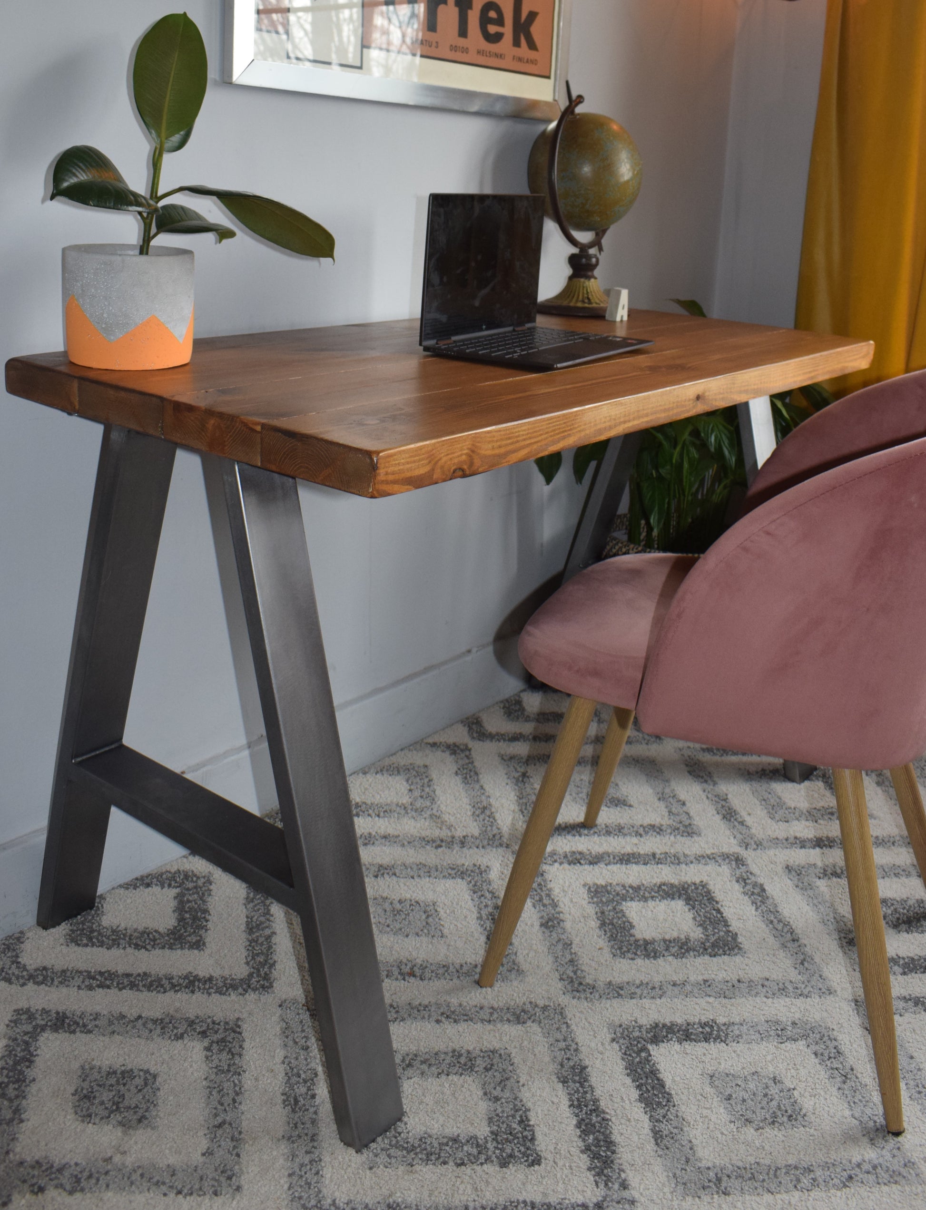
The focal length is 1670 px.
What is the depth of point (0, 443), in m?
2.115
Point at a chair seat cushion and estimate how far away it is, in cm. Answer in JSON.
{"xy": [603, 627], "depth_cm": 212.8}
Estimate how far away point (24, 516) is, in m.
2.161
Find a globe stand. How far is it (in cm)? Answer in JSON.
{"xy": [584, 258], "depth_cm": 265.6}
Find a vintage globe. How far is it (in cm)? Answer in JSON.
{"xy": [588, 170], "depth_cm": 256.6}
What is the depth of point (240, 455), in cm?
182.6
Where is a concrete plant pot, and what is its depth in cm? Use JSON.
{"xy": [127, 306], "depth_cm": 196.2}
